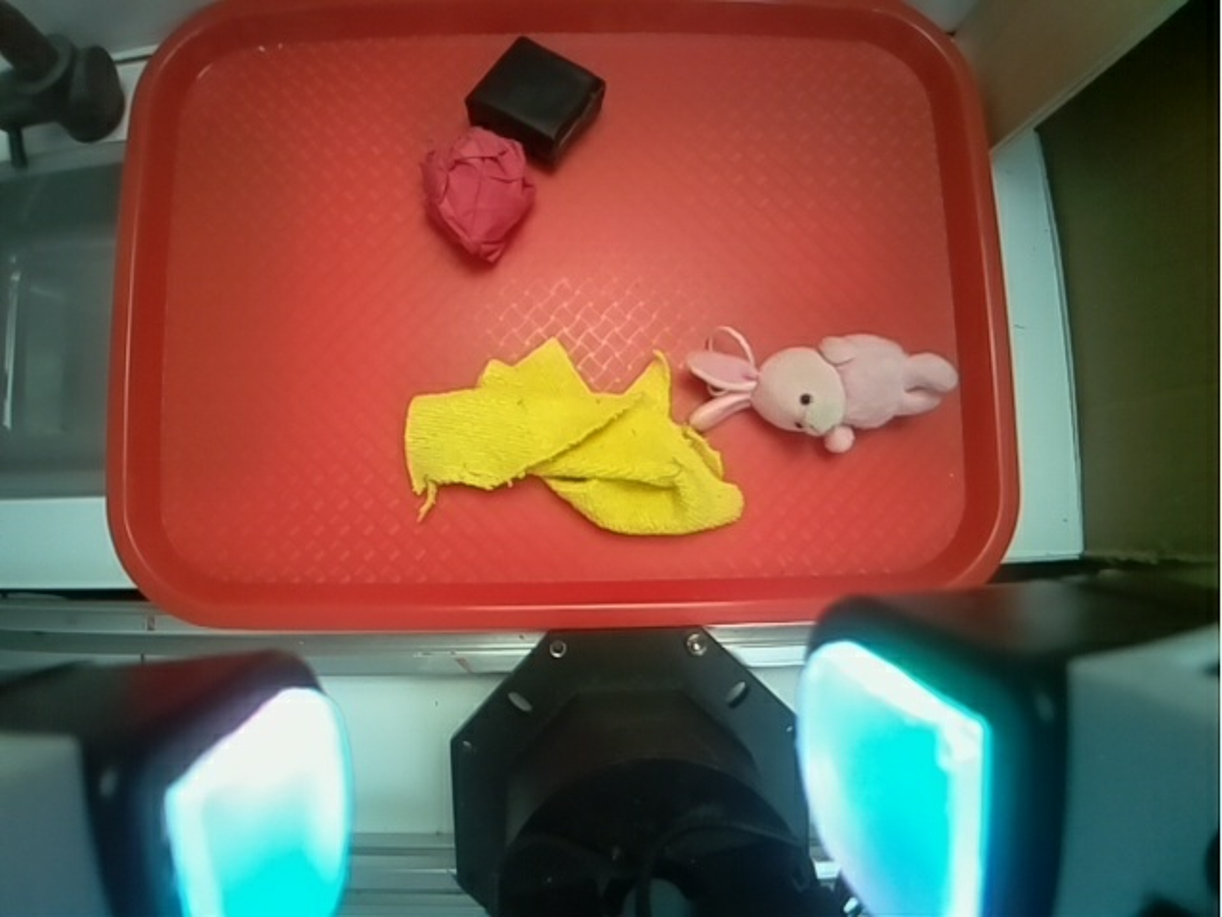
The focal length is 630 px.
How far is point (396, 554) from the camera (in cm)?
28.6
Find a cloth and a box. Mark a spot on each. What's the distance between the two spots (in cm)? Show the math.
Cloth: pixel (571, 451), depth ≈ 27.3 cm
Box: pixel (537, 98), depth ≈ 27.1 cm
Offset across the image ≈ 15.6 cm
Depth offset = 27.3 − 27.1 = 0.2 cm
Total distance = √(offset across the image² + depth offset²) = √(15.6² + 0.2²) = 15.6 cm
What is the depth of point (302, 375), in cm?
28.8
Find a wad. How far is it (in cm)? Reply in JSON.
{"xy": [480, 186], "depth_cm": 27.1}
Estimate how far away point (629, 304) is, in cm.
29.2
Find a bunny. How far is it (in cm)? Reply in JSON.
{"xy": [827, 383], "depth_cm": 26.5}
